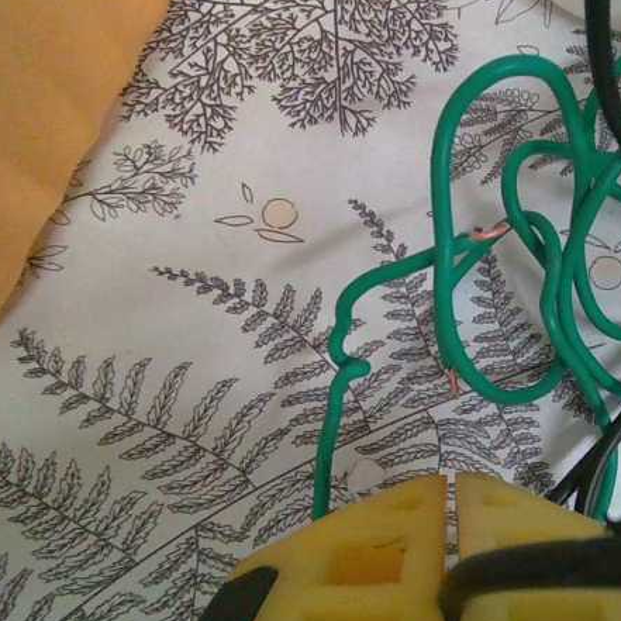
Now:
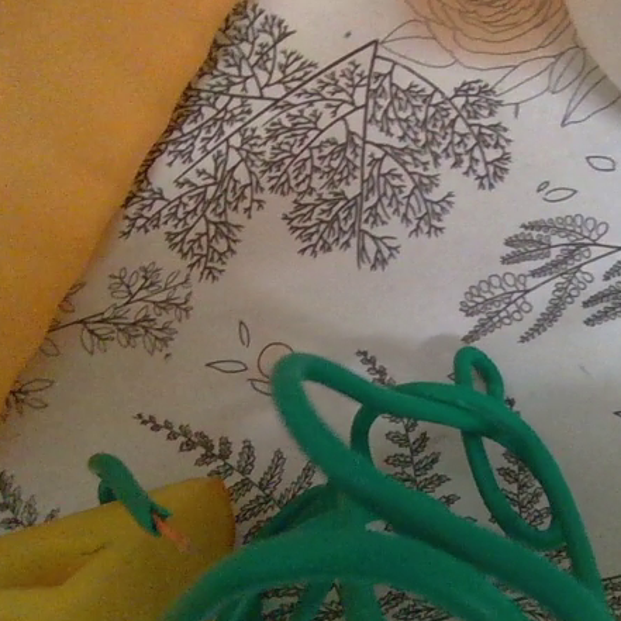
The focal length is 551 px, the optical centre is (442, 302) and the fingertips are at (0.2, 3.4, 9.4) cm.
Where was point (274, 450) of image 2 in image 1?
[284, 285]
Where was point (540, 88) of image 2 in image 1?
out of view
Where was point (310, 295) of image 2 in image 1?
[303, 158]
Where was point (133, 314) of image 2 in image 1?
[140, 184]
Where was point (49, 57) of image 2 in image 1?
out of view
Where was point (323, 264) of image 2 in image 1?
[311, 134]
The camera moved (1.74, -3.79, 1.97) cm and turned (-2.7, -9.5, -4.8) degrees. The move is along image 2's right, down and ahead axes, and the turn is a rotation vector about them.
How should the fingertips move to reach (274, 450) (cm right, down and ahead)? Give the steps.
Match in image 1: (284, 285)
Lens distortion: small
Without the rotation = (284, 285) rotated by (2.7, 9.5, 4.8) degrees = (382, 251)
Disparity in y = 251 - 450 = -199 px
Pixels from centre = 251 - 302 = -51 px
Depth = (focal length * move down - pixels from centre * move ahead) / disparity = (551 * (-3.79) - (-51) * 1.97) / (-199) = (-2088.29 - (-100.47)) / (-199) = -1987.82 / (-199) = 10.0 cm
Right of the camera = (x - centre x) * depth / focal length = (274 - 442) * 10.0 / 551 = -3.0 cm
Down from the camera = (y - centre y) * depth / focal length = (450 - 302) * 10.0 / 551 = 2.7 cm
From the fingertips = (right, down, depth) - fingertips = (-3.0, 2.7, 10.0) - (0.2, 3.4, 9.4) = (-3.2, -0.7, 0.6) cm
Is that point where the fingertips would close? maybe
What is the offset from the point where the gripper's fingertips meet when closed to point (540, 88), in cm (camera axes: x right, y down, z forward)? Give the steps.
Match in image 1: out of view, so can't triangulate
Depth by eye ≈ 10.8 cm
Right of the camera = (x - centre x) * depth / focal length = (540 - 442) * 10.8 / 551 = 1.9 cm
Down from the camera = (y - centre y) * depth / focal length = (88 - 302) * 10.8 / 551 = -4.2 cm
From the fingertips = (right, down, depth) - fingertips = (1.9, -4.2, 10.8) - (0.2, 3.4, 9.4) = (1.7, -7.6, 1.4) cm
Is that point where the fingertips would close? no
